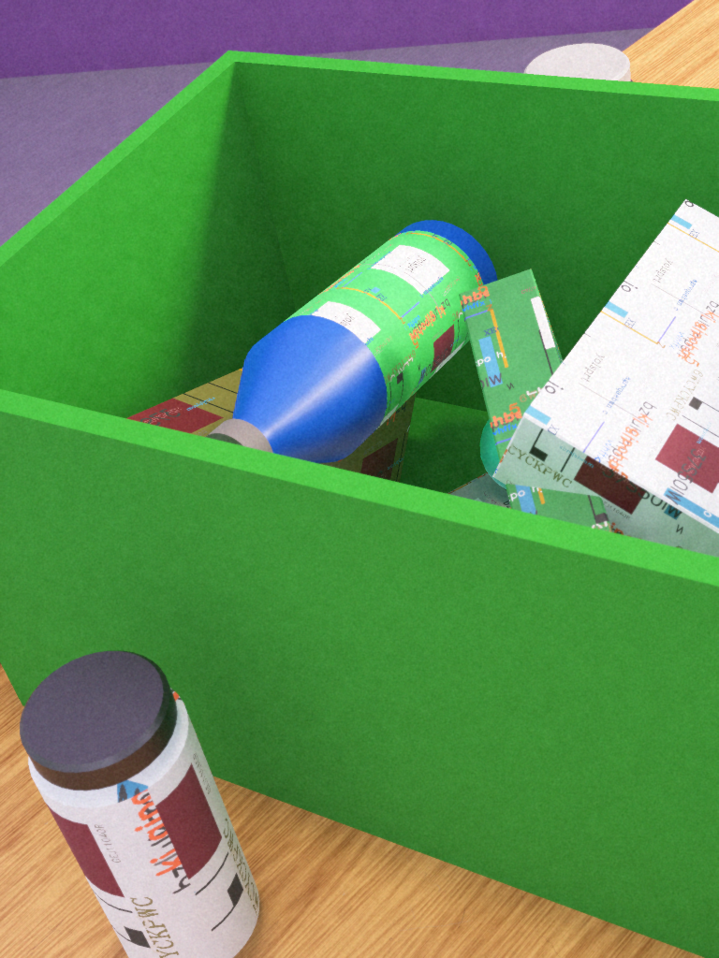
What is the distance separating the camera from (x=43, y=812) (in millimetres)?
679

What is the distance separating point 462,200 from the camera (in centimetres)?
74.7

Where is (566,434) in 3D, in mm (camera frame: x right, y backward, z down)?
(77, -518, -16)

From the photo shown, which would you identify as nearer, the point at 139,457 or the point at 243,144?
the point at 139,457

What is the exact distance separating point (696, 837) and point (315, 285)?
0.440 meters

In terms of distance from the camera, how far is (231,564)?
21.42 inches

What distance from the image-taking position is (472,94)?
70.0 centimetres

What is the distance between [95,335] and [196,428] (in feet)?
0.279

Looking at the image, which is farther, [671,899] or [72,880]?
[72,880]

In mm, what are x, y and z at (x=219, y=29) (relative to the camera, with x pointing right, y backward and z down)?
(-335, -3357, -1078)

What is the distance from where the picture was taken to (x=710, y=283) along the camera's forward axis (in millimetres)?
602

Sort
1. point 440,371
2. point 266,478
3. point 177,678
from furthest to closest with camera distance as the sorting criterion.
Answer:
point 440,371 → point 177,678 → point 266,478

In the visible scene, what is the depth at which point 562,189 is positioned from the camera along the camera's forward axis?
0.711 m

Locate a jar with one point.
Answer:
[139,807]

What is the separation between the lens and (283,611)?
0.548m

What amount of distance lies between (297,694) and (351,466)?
7.29 inches

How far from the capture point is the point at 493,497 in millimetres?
762

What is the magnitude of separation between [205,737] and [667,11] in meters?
2.825
